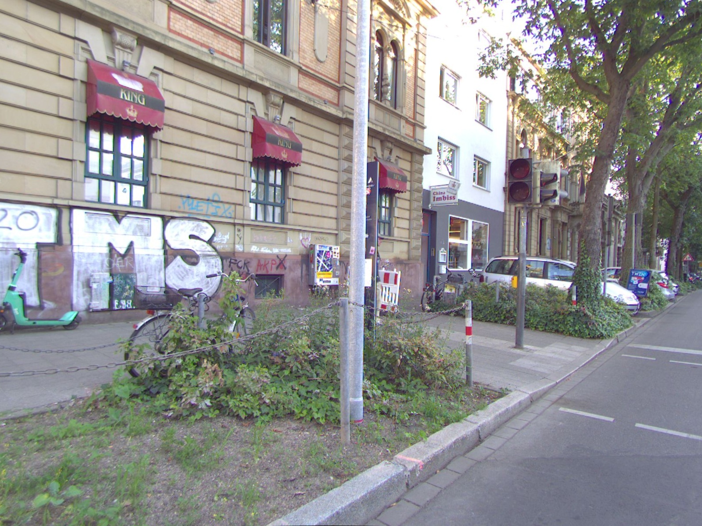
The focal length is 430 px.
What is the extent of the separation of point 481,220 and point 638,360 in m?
13.9

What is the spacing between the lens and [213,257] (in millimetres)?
9034

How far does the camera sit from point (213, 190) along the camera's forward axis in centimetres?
906

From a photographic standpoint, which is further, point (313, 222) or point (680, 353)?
point (313, 222)

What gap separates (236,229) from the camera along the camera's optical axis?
9569 millimetres

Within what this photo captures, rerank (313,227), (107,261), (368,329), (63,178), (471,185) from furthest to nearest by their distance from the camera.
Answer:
(471,185) > (313,227) > (107,261) > (63,178) > (368,329)

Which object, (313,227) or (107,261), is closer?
(107,261)

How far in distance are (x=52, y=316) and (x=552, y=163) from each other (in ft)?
28.1

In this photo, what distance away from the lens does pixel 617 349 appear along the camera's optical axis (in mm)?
8176

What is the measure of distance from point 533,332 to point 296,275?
559 cm

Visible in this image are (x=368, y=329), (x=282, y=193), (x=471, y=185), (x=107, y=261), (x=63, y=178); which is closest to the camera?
(x=368, y=329)

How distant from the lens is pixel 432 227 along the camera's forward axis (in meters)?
17.0

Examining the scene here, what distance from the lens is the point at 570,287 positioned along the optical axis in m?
9.57

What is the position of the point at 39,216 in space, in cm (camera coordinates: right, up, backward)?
(-494, 71, -662)

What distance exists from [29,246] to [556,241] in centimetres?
3092

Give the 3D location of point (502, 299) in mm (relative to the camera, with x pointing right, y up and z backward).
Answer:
(3605, -843, -10526)

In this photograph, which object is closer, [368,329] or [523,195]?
[368,329]

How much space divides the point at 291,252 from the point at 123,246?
420cm

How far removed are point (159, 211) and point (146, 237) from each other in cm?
54

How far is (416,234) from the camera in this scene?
15.5 m

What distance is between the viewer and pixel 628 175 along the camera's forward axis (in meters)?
16.4

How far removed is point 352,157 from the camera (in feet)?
12.0

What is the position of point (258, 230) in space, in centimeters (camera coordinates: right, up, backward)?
(-219, 73, -1007)
